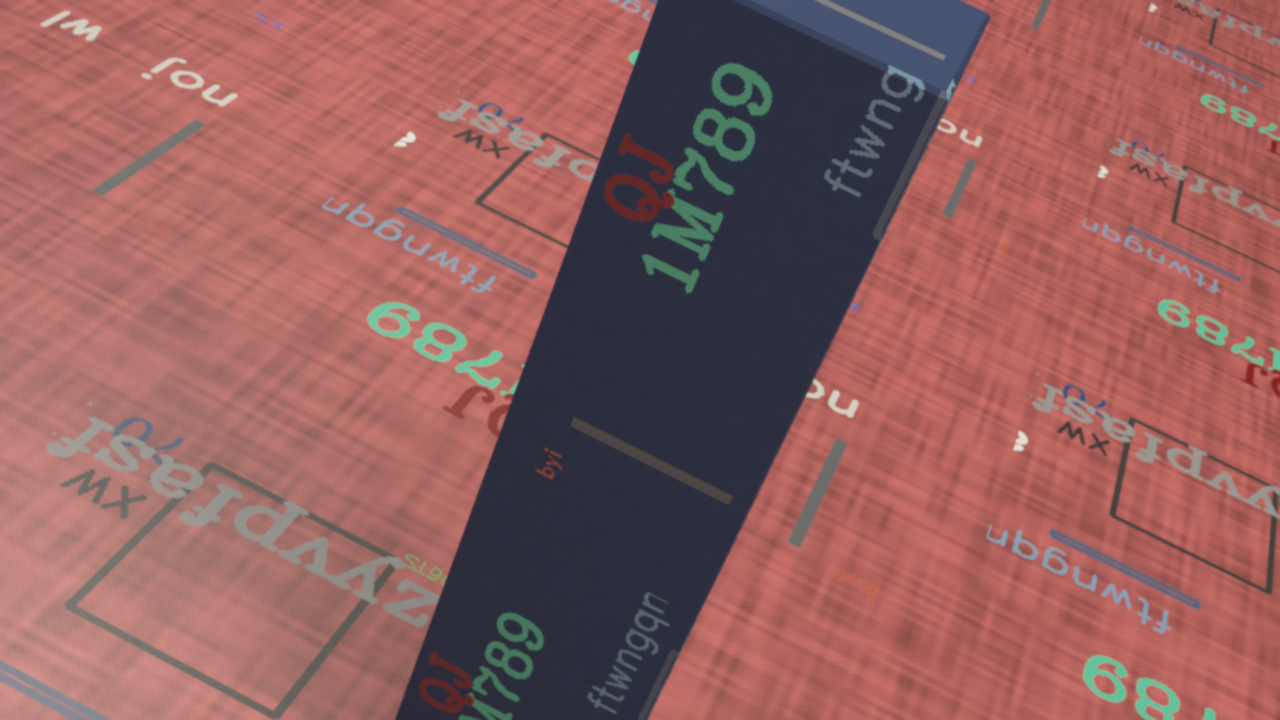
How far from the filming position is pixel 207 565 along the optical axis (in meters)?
0.402

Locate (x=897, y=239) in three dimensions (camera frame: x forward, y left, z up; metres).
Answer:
(0.625, -0.090, 0.042)

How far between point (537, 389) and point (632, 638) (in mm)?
52

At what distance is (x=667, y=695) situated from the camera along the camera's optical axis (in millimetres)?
416

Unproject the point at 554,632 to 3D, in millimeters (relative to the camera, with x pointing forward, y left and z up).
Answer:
(326, 16, -50)

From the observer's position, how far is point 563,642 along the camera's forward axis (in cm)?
32.7

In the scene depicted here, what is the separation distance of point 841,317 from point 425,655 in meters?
0.115

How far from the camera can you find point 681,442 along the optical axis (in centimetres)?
29.6

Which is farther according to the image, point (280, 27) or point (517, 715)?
point (280, 27)

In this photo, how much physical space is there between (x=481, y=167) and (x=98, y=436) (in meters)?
0.187

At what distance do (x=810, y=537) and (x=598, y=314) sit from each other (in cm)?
20.4

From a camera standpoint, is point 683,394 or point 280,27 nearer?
point 683,394

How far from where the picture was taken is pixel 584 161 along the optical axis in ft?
1.960

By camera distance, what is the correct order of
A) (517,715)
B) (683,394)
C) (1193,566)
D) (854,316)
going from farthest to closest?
(854,316) > (1193,566) > (517,715) > (683,394)

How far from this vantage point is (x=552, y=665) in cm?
33.0

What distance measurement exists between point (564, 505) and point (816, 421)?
0.221 metres

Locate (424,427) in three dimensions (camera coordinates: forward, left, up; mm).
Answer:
(464, 56, -17)

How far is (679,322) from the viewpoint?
28.5cm

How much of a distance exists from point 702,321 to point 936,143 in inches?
17.04

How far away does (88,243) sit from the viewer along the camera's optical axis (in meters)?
0.478

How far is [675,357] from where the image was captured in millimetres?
289

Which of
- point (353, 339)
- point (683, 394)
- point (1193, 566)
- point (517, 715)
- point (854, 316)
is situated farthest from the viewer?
point (854, 316)
